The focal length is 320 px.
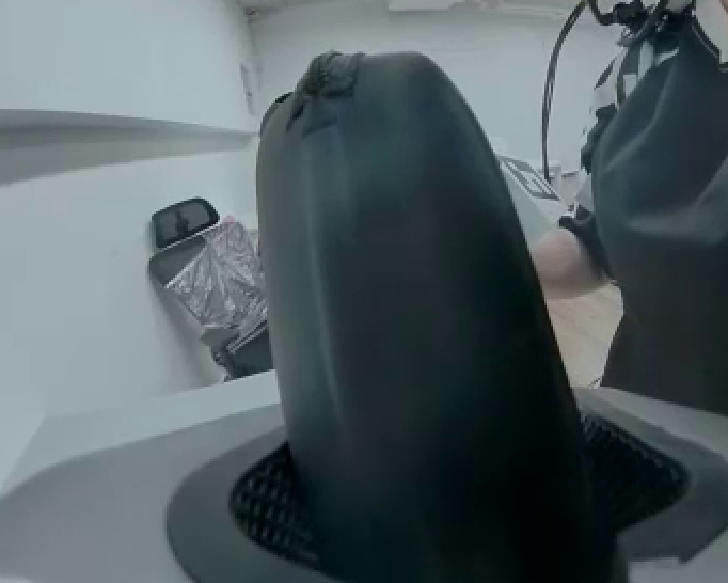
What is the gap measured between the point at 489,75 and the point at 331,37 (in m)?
1.96

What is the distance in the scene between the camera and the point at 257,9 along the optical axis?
2.83 meters

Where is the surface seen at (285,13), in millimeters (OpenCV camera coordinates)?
(-1154, -3113, 3072)

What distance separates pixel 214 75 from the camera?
253.8 cm

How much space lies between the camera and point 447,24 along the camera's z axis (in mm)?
2986

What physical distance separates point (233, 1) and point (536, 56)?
358.2 cm

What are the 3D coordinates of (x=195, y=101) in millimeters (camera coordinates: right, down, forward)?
(-1317, -1306, 2142)

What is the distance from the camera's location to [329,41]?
125.43 inches

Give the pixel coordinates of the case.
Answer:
(413, 406)

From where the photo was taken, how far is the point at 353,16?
3046mm

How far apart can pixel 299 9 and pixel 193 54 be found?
1817 mm

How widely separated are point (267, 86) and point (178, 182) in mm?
2183

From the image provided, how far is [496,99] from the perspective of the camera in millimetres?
3216

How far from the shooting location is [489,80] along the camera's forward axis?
3154mm

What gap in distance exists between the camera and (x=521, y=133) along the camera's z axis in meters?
3.30
